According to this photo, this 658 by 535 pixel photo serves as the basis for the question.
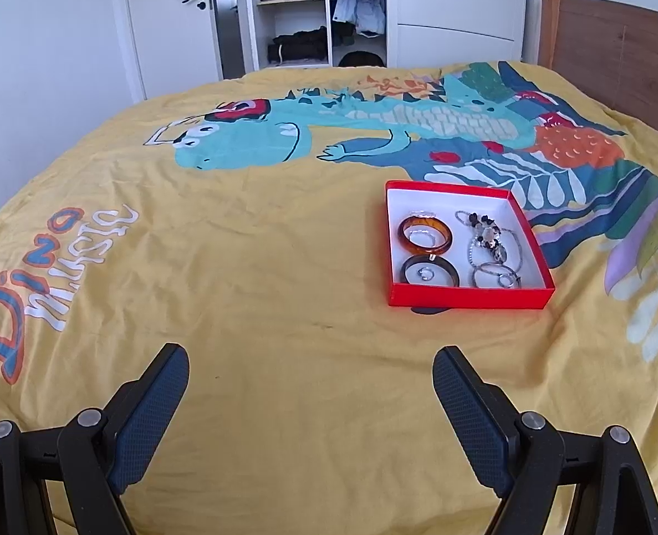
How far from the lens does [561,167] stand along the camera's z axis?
1.881ft

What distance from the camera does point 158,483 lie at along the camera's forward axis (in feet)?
0.744

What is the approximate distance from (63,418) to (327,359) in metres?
0.295

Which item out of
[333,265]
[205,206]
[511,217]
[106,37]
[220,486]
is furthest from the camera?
[106,37]

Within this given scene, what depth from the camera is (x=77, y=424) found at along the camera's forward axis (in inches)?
2.29

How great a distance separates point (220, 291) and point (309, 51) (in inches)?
64.05

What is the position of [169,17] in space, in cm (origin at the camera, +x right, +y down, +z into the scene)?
(-97.6, -155.7, 153.5)

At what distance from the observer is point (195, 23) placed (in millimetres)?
1510

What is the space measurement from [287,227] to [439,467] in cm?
36.9

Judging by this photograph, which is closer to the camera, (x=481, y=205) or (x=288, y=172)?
(x=481, y=205)

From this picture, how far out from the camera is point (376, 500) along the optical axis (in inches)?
9.05

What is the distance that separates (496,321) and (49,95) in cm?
220.2

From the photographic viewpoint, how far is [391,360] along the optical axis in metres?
0.323

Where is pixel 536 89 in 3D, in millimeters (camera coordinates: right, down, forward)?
(655, -540, 812)

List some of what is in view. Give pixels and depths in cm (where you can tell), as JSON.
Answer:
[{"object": "red tray", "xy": [467, 297], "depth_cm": 35.6}, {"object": "dark bangle", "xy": [429, 271]}, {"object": "amber bangle", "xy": [426, 233]}, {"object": "wooden headboard", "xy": [647, 50]}]

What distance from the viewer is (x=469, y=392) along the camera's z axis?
0.085 metres

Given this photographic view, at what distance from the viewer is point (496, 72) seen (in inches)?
37.31

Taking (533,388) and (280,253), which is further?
(280,253)
